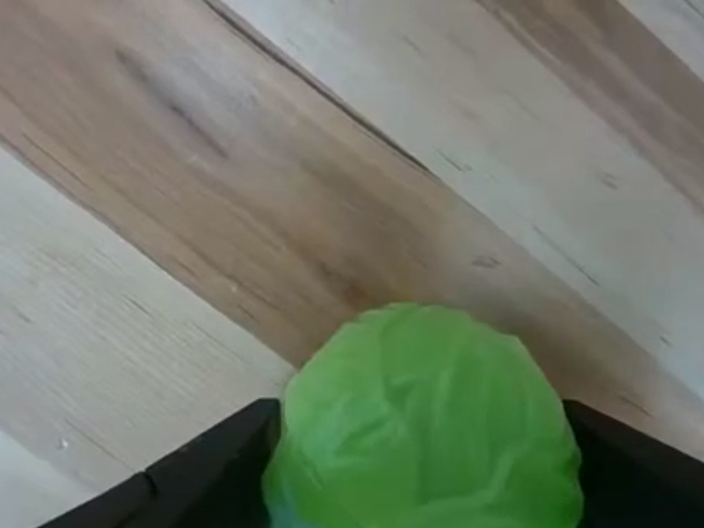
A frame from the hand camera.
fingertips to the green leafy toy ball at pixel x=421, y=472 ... 3.0 cm
